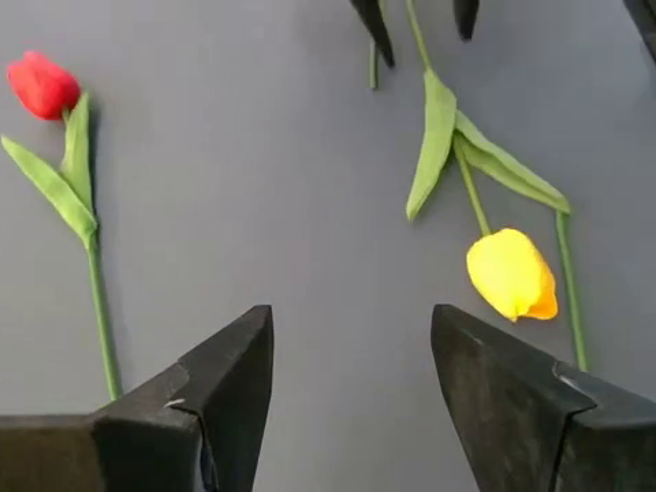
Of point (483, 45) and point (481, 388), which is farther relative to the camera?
point (483, 45)

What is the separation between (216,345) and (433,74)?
25.2 cm

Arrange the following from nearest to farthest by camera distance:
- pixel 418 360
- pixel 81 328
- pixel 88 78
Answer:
1. pixel 418 360
2. pixel 81 328
3. pixel 88 78

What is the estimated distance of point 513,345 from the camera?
83 millimetres

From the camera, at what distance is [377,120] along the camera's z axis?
27.6cm

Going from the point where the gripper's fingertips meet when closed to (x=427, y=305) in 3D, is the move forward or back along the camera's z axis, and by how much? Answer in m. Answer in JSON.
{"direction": "forward", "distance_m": 0.123}

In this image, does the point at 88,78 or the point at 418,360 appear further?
the point at 88,78

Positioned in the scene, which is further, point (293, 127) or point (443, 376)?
point (293, 127)

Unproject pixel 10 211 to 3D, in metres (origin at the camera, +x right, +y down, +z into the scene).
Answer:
(-0.213, -0.023, 0.286)

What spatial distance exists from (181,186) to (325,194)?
93 mm

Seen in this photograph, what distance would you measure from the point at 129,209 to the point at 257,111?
0.342ft

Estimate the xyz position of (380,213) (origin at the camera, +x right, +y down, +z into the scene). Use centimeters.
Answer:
(3.0, -1.8, 25.4)

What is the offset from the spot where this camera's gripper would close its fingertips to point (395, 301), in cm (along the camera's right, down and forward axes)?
(2.9, 0.9, 12.6)

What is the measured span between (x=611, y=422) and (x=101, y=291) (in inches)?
10.38

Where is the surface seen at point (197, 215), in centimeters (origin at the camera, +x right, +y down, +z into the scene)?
(-8.0, -1.9, 26.8)

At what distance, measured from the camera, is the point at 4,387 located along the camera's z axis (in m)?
0.243

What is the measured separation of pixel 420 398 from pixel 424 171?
119 millimetres

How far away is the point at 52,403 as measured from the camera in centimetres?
23.7

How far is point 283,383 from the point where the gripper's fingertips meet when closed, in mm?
131

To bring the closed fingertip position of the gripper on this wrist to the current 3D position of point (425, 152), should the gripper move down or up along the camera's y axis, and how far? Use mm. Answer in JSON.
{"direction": "up", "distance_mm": 73}

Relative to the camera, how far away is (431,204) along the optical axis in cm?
25.2

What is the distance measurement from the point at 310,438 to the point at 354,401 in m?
0.028

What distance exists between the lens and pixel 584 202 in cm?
24.3

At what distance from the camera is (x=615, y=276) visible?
227 millimetres

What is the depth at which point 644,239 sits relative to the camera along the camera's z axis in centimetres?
23.2

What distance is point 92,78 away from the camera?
318mm

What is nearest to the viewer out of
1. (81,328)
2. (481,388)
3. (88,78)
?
(481,388)
